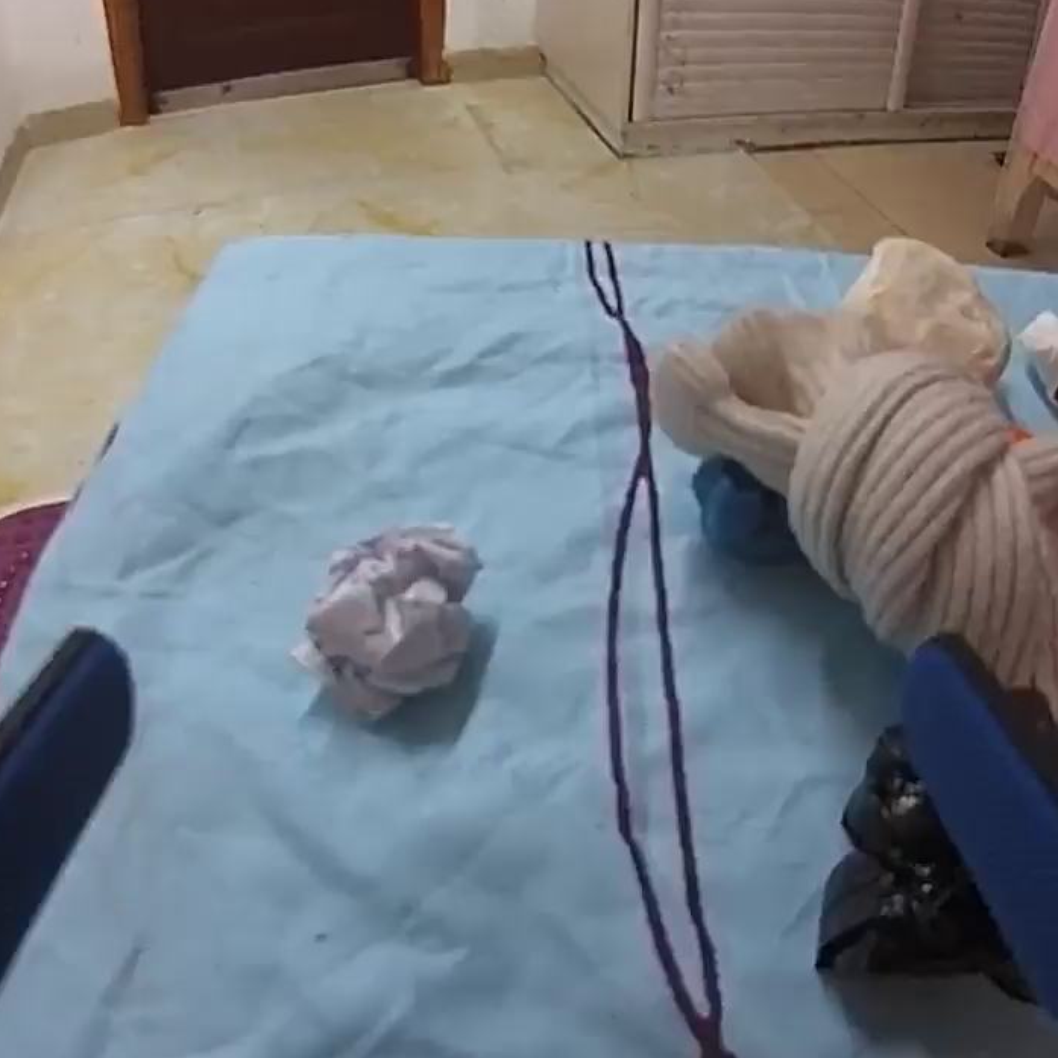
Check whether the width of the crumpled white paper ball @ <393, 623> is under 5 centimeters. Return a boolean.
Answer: true
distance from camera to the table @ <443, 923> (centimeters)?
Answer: Maybe 14.7 centimeters.
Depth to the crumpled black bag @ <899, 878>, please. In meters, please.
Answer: Roughly 0.129 meters.
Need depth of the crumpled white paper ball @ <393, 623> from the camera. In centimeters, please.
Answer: Depth: 17.9 centimeters.
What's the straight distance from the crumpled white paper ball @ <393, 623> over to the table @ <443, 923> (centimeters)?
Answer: 6.0 centimeters
